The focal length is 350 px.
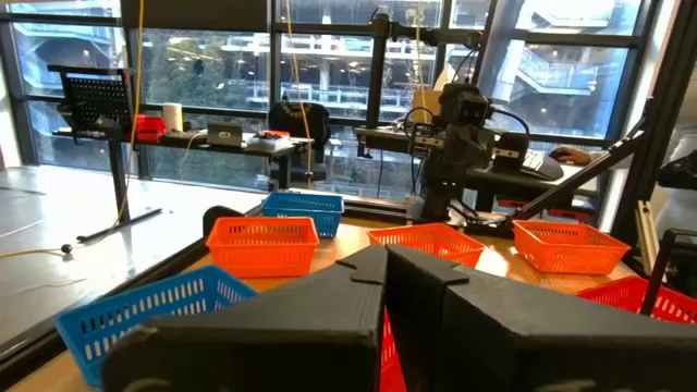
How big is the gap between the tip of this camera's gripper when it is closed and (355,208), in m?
0.73

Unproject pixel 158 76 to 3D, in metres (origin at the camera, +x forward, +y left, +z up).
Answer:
(3.154, 1.741, 1.107)

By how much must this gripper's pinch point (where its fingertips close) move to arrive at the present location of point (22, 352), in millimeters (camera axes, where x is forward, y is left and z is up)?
(208, 309, -120)

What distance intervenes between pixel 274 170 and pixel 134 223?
1.11 m

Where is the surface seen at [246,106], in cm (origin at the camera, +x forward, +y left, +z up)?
(313.3, 93.3, 83.1)

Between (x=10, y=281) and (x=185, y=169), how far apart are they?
5.591ft

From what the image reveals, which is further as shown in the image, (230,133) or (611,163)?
(230,133)

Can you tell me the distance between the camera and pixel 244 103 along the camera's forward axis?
313.1cm

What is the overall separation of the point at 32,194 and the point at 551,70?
4.35m

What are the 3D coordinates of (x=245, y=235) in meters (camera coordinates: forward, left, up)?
(0.597, 0.179, -0.061)

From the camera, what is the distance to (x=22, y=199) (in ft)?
8.99

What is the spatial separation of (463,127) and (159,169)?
3425 millimetres

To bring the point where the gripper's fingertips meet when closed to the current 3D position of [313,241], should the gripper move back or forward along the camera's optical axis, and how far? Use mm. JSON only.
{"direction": "forward", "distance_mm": 455}

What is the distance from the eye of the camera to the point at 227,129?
8.206ft

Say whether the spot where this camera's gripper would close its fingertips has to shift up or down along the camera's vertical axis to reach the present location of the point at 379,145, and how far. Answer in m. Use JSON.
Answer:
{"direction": "up", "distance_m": 0.223}

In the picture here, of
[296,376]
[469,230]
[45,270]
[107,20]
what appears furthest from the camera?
[107,20]

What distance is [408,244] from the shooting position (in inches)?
24.40

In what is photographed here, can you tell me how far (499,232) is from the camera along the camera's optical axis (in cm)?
75.8

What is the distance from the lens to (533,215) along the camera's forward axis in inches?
30.22

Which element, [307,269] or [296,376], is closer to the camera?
[296,376]

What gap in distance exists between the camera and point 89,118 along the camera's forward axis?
8.872ft

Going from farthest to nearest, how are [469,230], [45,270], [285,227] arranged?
[45,270] > [469,230] > [285,227]

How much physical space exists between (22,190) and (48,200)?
1.396 ft

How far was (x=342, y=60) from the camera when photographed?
2953 mm

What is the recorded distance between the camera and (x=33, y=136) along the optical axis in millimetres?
3367

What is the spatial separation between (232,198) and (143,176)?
38.88 inches

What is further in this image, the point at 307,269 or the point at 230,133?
the point at 230,133
